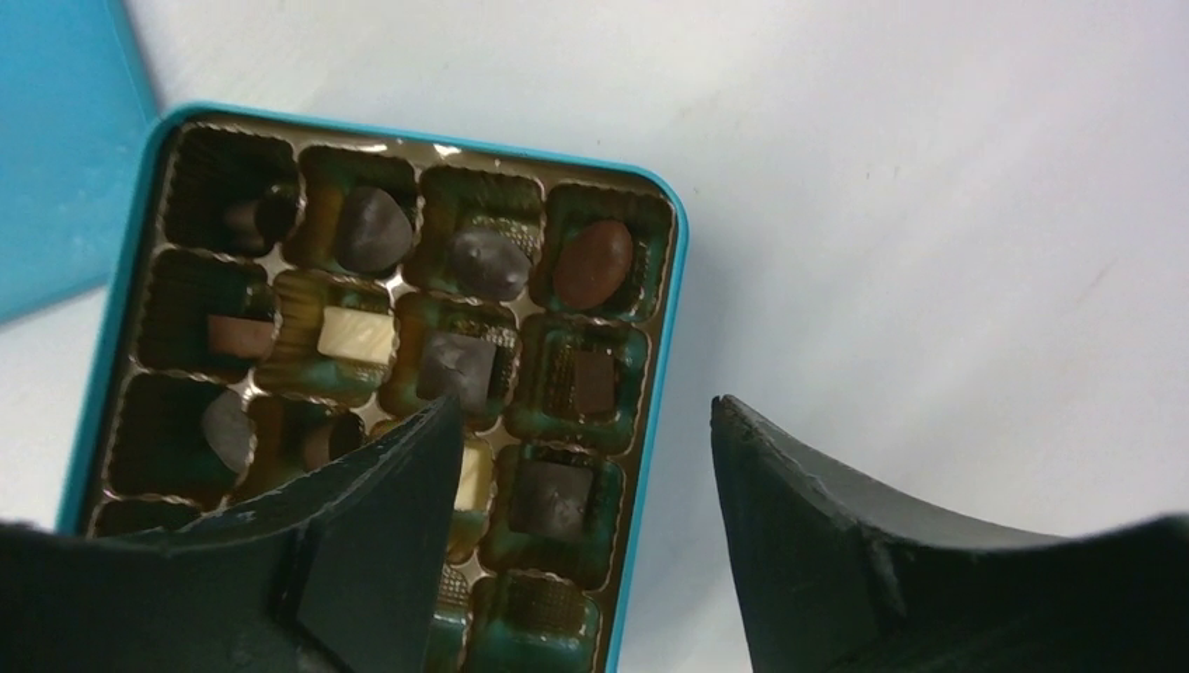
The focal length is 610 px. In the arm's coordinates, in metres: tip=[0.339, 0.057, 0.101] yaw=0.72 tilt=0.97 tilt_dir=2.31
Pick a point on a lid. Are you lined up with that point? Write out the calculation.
Lid: pixel (76, 91)
Going straight down, the gripper lands at: (592, 401)
Offset right in the picture ≈ -0.224 m
Offset up in the picture ≈ 0.134 m
Picture right, in the arm's axes = (cos(yaw), sin(yaw)) = (cos(0.72), sin(0.72)) = (0.752, 0.659)
Picture up, in the arm's axes = (-sin(yaw), cos(yaw)) = (-0.659, 0.752)
Move = offset right × picture right + offset up × picture up = -0.224 × (0.752, 0.659) + 0.134 × (-0.659, 0.752) = (-0.257, -0.047) m
Target = tip + move = (0.339, 0.057) + (-0.257, -0.047) = (0.082, 0.010) m
Length of the move = √((-0.257)² + (-0.047)²) = 0.261 m
Lined up (within 0.02 m)? 0.261 ≥ 0.02, so no
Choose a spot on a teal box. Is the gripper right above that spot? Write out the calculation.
Teal box: pixel (274, 167)
Going straight down, the gripper lands at: (592, 401)
Offset right in the picture ≈ -0.115 m
Offset up in the picture ≈ 0.085 m
Picture right, in the arm's axes = (cos(yaw), sin(yaw)) = (cos(0.72), sin(0.72)) = (0.752, 0.659)
Picture up, in the arm's axes = (-sin(yaw), cos(yaw)) = (-0.659, 0.752)
Move = offset right × picture right + offset up × picture up = -0.115 × (0.752, 0.659) + 0.085 × (-0.659, 0.752) = (-0.142, -0.012) m
Target = tip + move = (0.339, 0.057) + (-0.142, -0.012) = (0.197, 0.045) m
Length of the move = √((-0.142)² + (-0.012)²) = 0.143 m
Lined up (within 0.02 m)? 0.143 ≥ 0.02, so no
